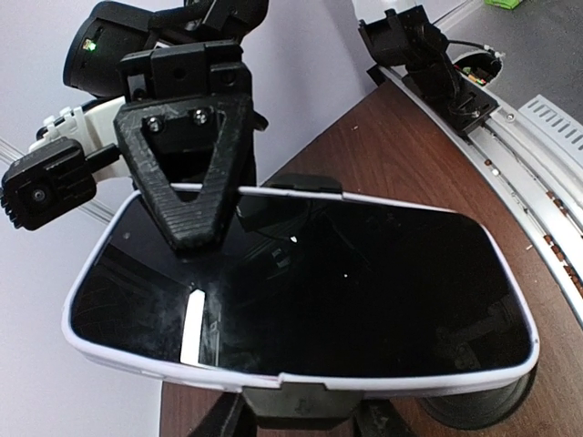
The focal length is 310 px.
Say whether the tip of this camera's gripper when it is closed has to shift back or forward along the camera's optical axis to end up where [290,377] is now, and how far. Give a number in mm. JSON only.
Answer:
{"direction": "back", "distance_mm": 26}

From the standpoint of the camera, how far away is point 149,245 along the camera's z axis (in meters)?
0.093

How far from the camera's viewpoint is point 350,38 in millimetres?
509

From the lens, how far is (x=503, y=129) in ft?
0.952

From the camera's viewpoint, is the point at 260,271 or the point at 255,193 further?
the point at 255,193

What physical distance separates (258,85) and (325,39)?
160mm

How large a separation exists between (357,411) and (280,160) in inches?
25.66

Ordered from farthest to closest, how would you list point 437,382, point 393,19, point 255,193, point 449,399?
point 393,19, point 449,399, point 255,193, point 437,382

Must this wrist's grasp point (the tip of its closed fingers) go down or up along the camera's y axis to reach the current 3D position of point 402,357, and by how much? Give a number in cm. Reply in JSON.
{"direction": "up", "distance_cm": 1.9}

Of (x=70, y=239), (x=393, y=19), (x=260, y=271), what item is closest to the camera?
(x=260, y=271)

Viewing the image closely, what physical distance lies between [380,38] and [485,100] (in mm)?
152

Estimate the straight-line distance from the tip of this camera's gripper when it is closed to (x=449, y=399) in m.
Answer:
0.197

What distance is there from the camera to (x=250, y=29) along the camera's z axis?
19.6 centimetres

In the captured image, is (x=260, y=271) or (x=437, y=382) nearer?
(x=437, y=382)

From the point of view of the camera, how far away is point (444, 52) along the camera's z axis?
12.74 inches

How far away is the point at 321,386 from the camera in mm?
66

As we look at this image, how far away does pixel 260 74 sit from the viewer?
0.544 meters

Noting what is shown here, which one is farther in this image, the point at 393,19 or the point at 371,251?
the point at 393,19

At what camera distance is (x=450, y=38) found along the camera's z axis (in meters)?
0.426

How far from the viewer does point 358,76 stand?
56.5 centimetres

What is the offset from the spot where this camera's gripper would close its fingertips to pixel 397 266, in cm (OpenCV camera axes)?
(3.0, -4.1, 0.1)

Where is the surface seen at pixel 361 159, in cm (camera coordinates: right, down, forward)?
(9.5, -10.5, 45.6)

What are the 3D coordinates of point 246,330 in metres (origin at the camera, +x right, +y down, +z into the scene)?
(-0.014, 0.026, 0.076)

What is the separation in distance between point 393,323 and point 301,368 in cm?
2.9

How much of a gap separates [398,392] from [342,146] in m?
0.478

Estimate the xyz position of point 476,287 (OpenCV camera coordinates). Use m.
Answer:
(0.059, 0.020, 0.090)

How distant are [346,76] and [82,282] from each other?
1.979 ft
